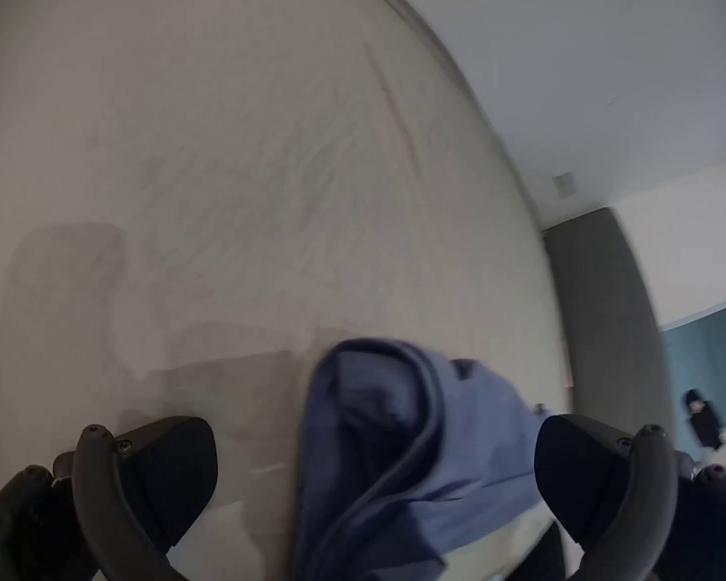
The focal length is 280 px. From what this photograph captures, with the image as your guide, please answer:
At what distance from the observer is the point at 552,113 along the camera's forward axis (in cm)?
95.2

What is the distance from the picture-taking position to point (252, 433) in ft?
0.292

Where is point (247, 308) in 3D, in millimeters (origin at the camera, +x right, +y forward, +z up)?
(-43, 100, -7)

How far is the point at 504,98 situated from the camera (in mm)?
974

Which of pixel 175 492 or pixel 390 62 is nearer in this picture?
pixel 175 492

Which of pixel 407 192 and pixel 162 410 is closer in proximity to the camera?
pixel 162 410

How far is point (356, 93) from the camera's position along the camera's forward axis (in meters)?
0.199

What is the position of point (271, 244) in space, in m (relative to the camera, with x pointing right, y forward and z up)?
(-0.039, 0.115, 0.019)

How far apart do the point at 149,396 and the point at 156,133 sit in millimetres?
95

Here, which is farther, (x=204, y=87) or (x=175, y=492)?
(x=204, y=87)

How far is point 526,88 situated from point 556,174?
538mm

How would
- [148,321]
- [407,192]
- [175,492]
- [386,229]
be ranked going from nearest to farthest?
[175,492] < [148,321] < [386,229] < [407,192]

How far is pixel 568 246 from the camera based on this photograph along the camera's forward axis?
4.405ft

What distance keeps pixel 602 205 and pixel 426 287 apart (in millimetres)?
1856

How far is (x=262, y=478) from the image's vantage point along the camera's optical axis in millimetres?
86

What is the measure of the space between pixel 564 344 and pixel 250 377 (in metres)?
1.477

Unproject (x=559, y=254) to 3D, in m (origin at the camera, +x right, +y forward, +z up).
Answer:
(1.127, 1.364, 0.200)

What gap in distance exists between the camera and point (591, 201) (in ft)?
4.214

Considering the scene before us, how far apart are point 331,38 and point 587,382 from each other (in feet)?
4.787

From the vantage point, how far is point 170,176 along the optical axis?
0.277ft

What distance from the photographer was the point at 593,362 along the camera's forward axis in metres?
0.991

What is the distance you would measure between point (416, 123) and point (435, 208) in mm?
117

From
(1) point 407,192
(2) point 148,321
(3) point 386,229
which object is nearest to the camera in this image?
(2) point 148,321
